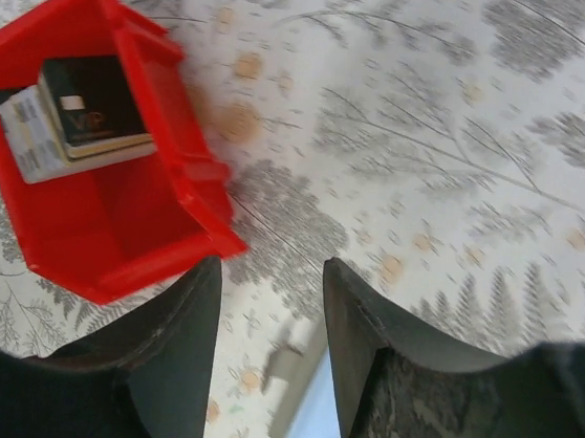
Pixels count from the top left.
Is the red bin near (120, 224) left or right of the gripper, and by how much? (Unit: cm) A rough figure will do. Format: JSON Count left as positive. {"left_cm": 12}
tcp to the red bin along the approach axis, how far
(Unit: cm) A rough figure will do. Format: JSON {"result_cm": 13}
